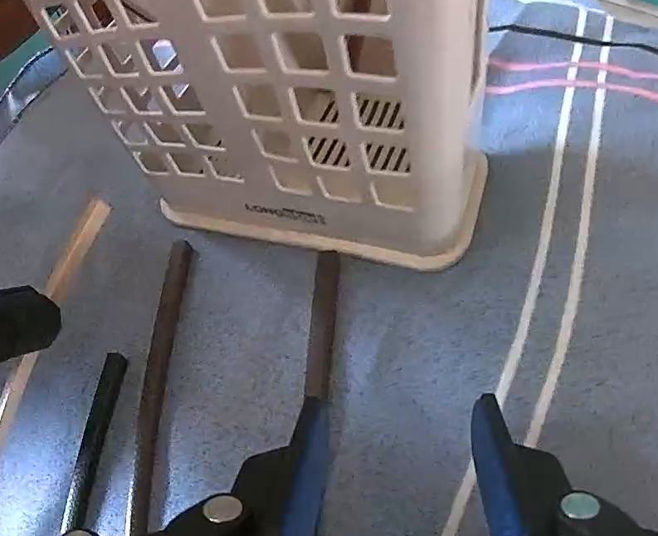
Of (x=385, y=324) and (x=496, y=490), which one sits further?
(x=385, y=324)

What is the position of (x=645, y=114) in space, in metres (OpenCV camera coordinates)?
(0.129, -0.066, 0.176)

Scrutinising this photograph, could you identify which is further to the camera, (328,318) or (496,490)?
(328,318)

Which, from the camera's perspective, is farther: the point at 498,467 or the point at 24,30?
the point at 24,30

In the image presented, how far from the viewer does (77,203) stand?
23.1 cm

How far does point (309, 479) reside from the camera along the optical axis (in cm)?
9.7

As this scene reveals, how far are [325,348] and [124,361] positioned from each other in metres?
0.08

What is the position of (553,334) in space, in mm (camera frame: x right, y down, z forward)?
(70, 21, 148)

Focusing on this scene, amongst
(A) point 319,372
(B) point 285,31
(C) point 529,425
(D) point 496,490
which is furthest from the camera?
(A) point 319,372

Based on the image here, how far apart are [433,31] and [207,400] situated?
0.13 metres

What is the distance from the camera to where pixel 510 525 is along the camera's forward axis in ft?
0.24

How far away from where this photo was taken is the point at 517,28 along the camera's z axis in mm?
216

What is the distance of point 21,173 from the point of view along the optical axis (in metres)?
0.24

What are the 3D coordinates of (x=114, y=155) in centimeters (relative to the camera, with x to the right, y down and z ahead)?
(-11.0, -5.6, 24.0)

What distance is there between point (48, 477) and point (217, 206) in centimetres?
12.7

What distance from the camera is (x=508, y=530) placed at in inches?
2.95

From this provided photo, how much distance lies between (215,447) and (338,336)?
0.184 ft

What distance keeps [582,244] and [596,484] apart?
8.1 centimetres

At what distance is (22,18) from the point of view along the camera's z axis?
0.24m

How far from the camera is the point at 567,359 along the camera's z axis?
0.467ft

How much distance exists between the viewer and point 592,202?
166 millimetres

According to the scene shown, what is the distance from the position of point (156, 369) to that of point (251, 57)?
113mm

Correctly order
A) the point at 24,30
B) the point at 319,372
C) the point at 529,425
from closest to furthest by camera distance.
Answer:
the point at 529,425 < the point at 319,372 < the point at 24,30
